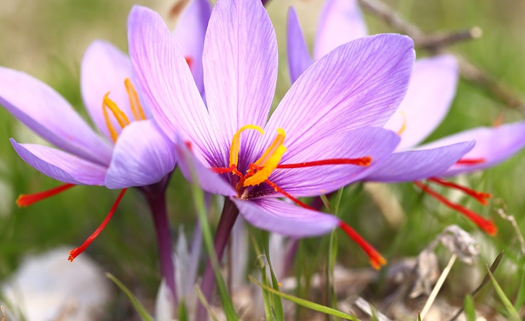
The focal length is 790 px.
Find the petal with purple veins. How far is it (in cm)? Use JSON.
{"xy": [418, 163], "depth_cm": 16.4}
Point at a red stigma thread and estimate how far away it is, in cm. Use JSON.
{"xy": [462, 210], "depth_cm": 18.7}
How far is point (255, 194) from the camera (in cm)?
17.0
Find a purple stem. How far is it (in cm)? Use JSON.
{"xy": [162, 232], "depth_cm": 19.1}
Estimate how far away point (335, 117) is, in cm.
16.8
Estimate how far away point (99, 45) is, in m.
0.211
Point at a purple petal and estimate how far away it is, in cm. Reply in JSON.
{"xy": [169, 83], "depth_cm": 16.4}
